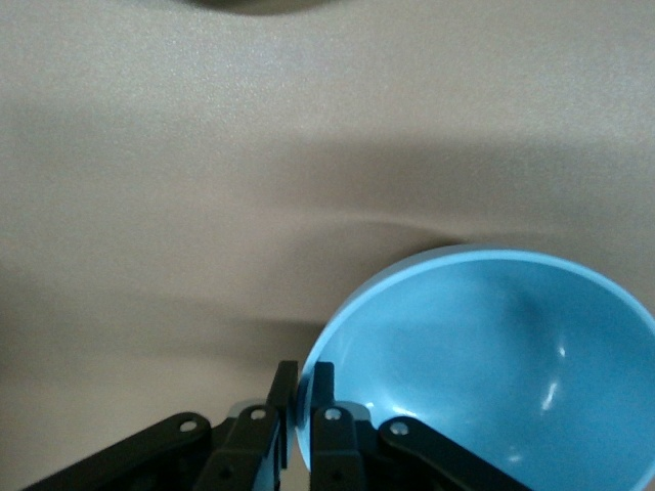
estimated depth of the surface at [592, 332]: 160 millimetres
true distance the surface at [420, 109] to the surface at [175, 82]: 102 millimetres
the surface at [420, 109] depth value: 162 millimetres
the surface at [561, 471] camera depth: 166 millimetres
the surface at [244, 272]–the surface at [129, 53] distance: 104 millimetres
the surface at [320, 291] camera distance: 189 millimetres
the surface at [175, 82] depth value: 164 millimetres
